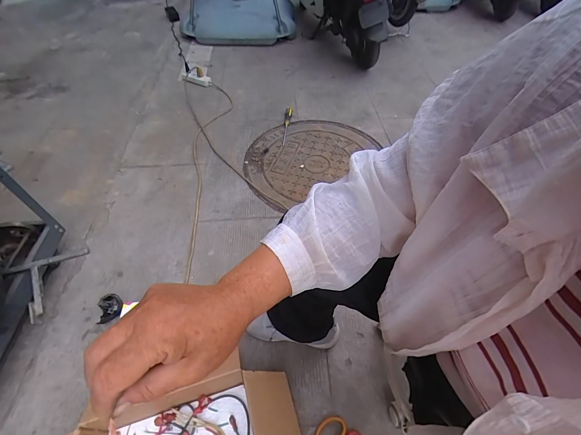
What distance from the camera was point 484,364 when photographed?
0.249 meters

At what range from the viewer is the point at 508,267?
22.1 centimetres

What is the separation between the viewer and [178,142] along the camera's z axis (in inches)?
48.23

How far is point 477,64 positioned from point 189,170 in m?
1.092

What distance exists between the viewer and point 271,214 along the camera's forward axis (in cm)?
102.6

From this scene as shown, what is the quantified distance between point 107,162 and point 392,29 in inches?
91.81

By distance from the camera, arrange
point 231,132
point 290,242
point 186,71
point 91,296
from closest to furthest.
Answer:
1. point 290,242
2. point 91,296
3. point 231,132
4. point 186,71

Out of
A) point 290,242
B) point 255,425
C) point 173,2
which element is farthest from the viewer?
point 173,2

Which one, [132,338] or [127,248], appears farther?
[127,248]

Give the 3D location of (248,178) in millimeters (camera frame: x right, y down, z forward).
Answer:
(-167, -155, 1142)

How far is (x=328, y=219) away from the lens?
0.315 m

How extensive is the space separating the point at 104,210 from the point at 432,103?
1.112m

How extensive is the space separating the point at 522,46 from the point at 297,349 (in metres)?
0.725

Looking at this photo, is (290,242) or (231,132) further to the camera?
(231,132)

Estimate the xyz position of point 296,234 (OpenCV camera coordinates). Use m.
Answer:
(0.006, 0.018, 0.303)

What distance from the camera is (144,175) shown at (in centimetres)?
115.7

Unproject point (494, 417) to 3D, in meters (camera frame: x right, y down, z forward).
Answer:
(0.157, 0.155, 0.222)

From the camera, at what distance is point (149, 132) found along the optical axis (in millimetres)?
1304

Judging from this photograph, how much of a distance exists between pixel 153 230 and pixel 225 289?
0.832m

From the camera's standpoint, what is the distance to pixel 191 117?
1400mm

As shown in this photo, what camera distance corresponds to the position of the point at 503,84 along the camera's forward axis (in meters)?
0.207

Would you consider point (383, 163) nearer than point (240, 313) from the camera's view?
No

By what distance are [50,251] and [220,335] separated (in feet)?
2.953
